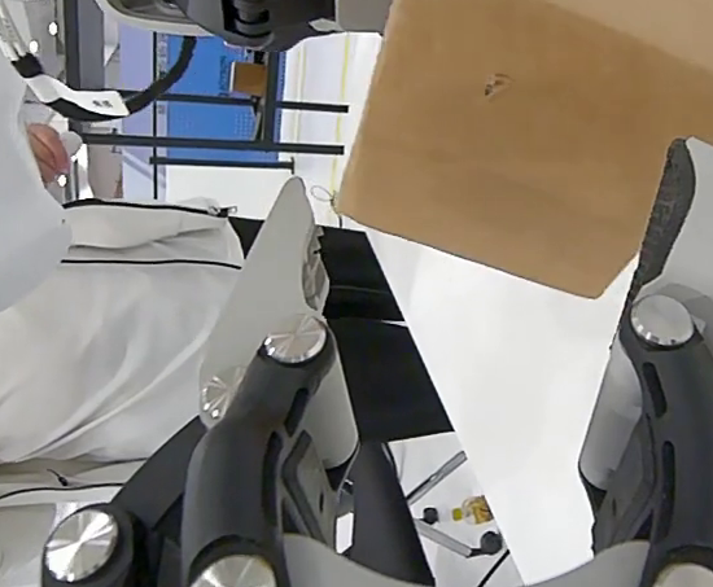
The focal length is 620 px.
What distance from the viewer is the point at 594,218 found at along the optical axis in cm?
15.6

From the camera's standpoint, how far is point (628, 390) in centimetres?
7.8

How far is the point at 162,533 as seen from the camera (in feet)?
0.278

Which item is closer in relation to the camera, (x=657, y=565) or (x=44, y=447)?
(x=657, y=565)

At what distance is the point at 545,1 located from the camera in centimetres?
11.7

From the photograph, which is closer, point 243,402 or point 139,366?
point 243,402

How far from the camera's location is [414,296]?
0.487 meters

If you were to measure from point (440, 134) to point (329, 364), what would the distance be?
0.076 meters

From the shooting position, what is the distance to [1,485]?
2.703 feet

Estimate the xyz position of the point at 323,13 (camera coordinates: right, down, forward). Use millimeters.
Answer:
(-14, -87, 189)

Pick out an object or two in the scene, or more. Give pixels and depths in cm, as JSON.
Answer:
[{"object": "carton", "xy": [539, 97], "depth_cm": 13.3}]

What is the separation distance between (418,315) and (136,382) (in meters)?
0.465

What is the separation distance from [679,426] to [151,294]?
0.816m

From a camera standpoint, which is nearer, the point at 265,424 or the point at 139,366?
the point at 265,424

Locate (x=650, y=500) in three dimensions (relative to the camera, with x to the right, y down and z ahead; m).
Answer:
(0.031, 0.023, 0.067)

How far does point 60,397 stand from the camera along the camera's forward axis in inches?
32.02

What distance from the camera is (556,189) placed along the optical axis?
0.151m

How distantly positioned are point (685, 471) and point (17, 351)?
837 millimetres
